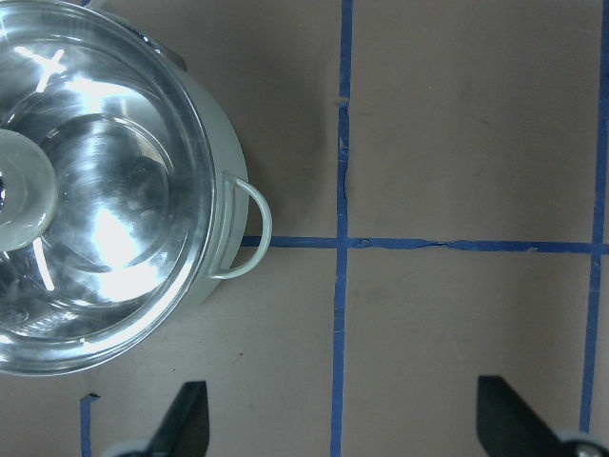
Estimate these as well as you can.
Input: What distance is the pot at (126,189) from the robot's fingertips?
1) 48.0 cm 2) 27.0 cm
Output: 2
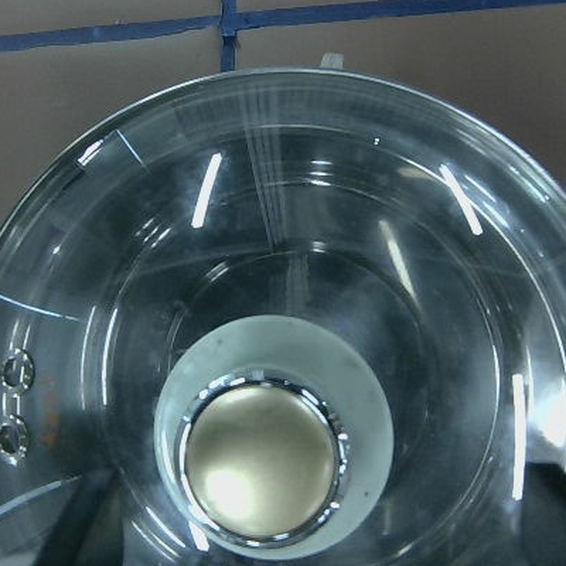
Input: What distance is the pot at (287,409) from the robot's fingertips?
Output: 1.9 cm
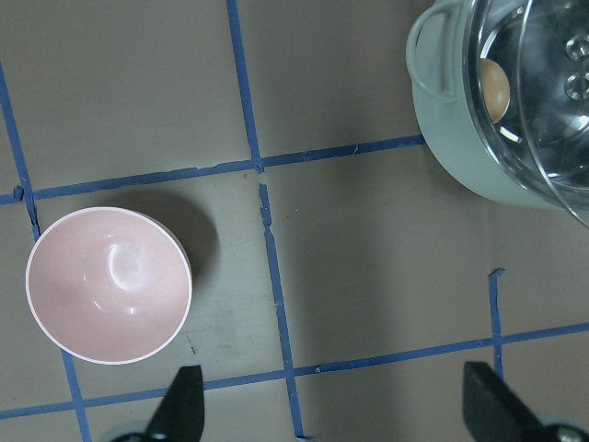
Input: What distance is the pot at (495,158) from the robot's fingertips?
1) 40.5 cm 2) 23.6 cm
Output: 2
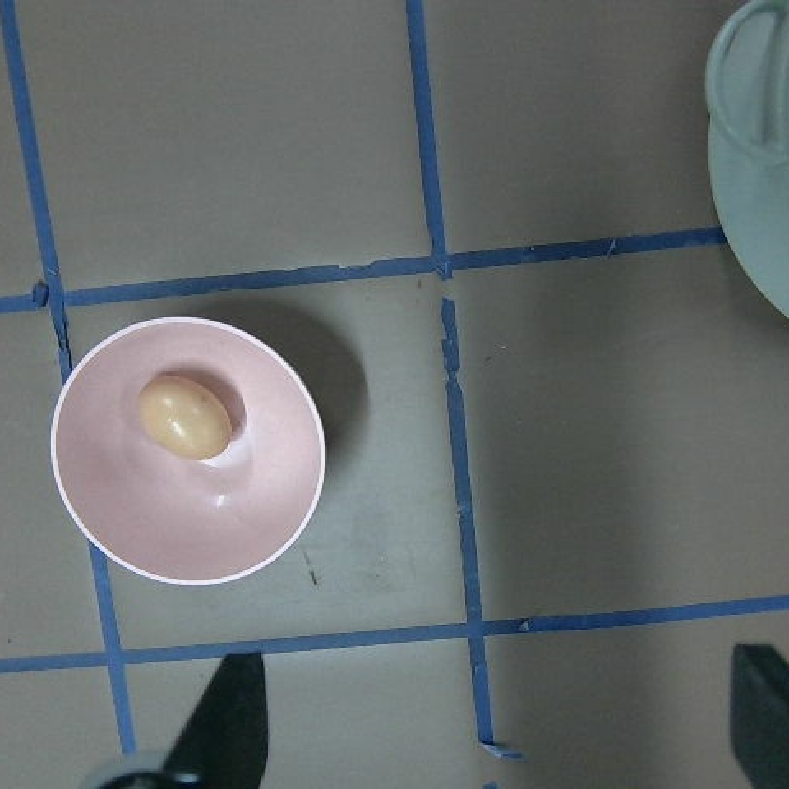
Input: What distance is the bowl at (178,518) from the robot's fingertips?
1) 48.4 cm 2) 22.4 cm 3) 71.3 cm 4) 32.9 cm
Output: 4
